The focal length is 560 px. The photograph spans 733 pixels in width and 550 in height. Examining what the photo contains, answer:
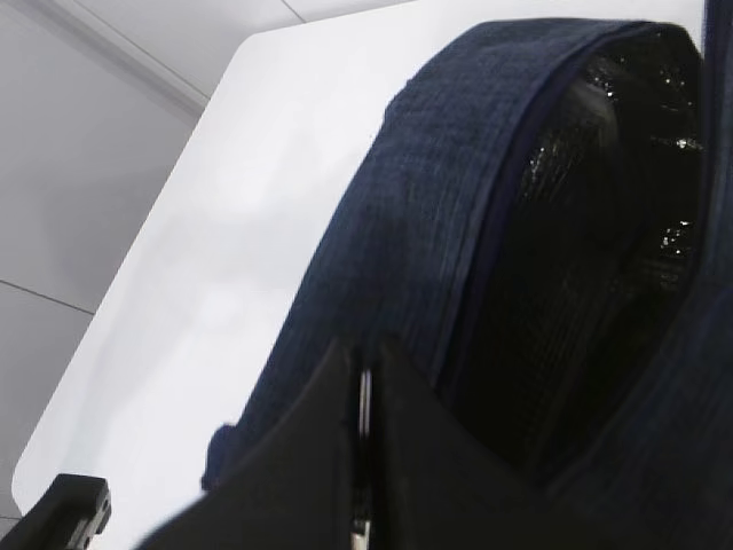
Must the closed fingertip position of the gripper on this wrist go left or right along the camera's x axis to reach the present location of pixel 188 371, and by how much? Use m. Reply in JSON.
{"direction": "left", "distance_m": 0.171}

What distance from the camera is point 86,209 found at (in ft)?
2.99

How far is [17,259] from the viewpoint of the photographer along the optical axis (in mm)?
872

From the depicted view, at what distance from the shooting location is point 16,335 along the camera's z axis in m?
0.90

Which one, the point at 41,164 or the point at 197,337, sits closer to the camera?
the point at 197,337

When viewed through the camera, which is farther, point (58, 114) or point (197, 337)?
point (58, 114)

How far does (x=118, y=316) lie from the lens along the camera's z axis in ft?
2.26

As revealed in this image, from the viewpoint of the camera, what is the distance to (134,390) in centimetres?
59.3

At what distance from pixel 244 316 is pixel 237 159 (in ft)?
0.70

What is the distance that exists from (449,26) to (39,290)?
2.511 feet

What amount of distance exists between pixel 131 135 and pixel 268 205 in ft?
1.58

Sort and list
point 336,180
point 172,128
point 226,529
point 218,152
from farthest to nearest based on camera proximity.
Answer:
point 172,128, point 218,152, point 336,180, point 226,529

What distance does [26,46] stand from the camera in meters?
0.81

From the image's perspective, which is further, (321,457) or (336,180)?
(336,180)

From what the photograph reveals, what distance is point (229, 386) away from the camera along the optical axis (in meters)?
0.49

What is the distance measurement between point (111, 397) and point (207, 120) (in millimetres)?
362

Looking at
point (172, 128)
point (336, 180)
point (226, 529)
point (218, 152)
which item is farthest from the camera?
point (172, 128)

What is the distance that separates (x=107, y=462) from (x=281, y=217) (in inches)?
12.08

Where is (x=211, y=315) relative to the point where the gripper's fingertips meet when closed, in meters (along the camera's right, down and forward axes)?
(-0.153, 0.034, 0.431)

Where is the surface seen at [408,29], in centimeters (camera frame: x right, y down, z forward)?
(3.6, -20.9, 52.4)

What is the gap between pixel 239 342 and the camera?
1.652ft

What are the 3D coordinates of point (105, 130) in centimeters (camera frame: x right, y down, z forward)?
(-41.8, -19.8, 90.0)

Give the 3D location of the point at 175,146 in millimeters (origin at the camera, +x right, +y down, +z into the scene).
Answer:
(-330, -186, 966)

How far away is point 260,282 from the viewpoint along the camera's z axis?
1.704 ft

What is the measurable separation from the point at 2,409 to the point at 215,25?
0.69 metres

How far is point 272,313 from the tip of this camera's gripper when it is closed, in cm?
37.9

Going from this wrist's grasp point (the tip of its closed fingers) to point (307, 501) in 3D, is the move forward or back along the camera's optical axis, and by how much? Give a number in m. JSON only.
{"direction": "back", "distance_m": 0.057}
